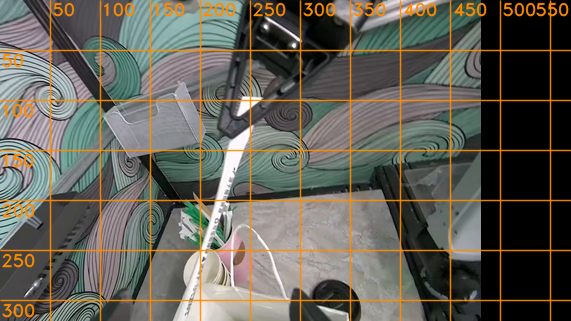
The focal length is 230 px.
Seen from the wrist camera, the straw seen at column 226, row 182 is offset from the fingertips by 1.5 centimetres to the right.
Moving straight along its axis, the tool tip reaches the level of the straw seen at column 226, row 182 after 8.7 centimetres.
